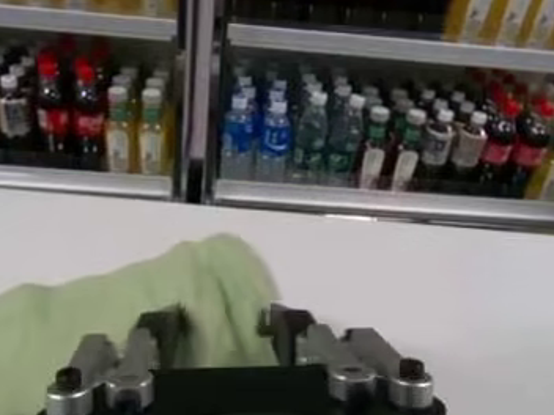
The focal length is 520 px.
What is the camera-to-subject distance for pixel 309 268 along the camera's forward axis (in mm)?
433

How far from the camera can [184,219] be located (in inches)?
18.33

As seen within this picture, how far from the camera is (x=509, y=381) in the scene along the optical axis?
14.32 inches

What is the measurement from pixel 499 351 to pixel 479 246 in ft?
0.42

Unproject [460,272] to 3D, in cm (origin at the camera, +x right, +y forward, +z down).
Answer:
(15.7, 45.4, 5.7)

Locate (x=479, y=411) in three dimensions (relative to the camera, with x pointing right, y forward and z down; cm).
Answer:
(13.2, 33.9, 13.4)

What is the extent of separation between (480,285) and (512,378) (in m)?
0.10

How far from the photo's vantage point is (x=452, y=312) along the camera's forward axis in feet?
1.35

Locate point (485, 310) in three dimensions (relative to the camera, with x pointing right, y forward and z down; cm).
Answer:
(16.6, 42.0, 8.3)

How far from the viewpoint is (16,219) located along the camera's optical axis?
0.43 metres

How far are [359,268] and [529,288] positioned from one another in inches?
5.78

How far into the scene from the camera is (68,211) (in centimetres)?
45.2

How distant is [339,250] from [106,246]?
0.20 meters

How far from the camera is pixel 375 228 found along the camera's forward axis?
1.609 feet

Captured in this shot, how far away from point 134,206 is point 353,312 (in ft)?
0.72

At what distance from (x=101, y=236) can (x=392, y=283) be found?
0.813 ft

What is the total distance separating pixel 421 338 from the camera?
384 millimetres

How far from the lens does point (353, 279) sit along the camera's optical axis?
0.43m
